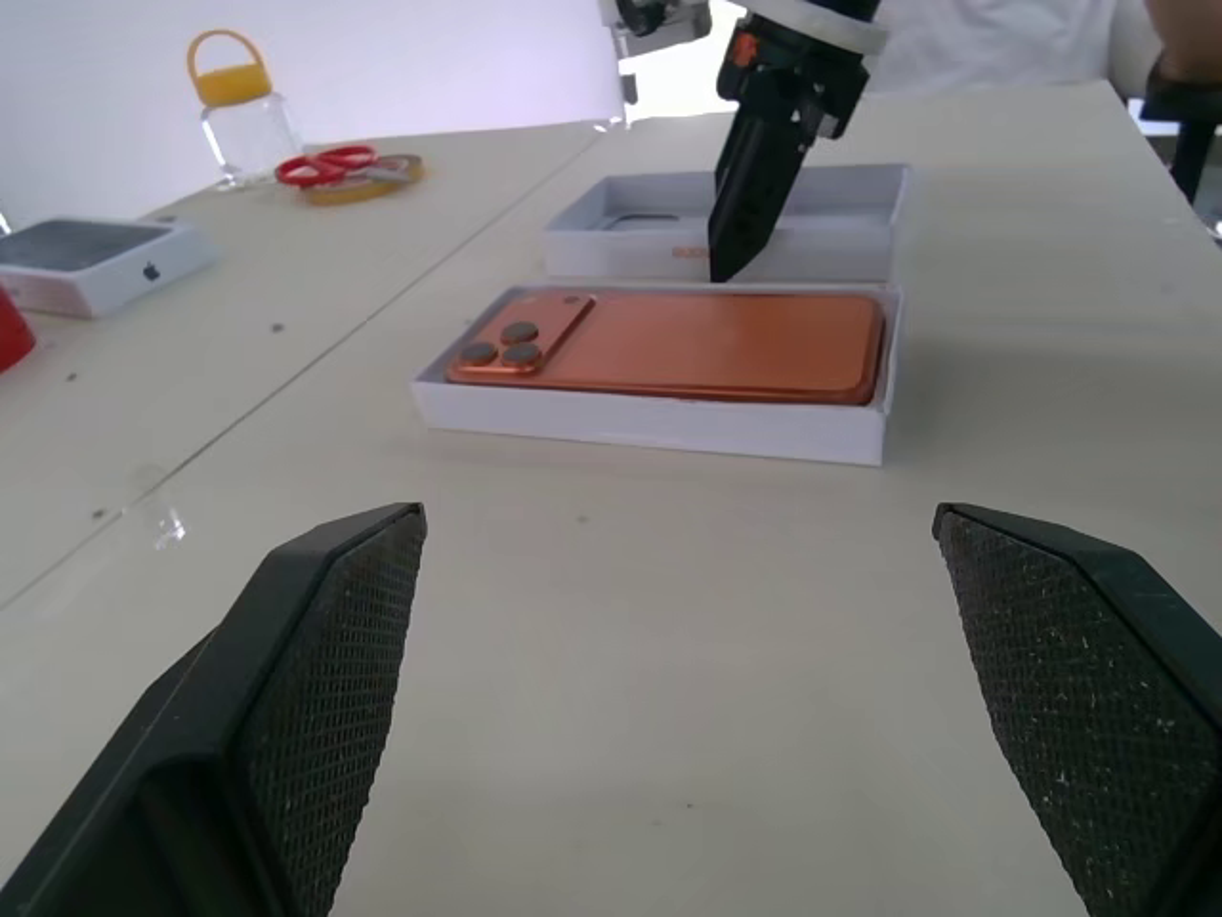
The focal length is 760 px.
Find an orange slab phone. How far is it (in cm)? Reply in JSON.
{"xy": [808, 348], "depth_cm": 26.4}
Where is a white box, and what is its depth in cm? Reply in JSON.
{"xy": [652, 237], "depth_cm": 37.6}
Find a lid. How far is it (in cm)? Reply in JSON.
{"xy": [239, 85], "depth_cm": 67.5}
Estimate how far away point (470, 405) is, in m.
0.287
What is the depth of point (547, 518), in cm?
24.4
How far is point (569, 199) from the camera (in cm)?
51.7
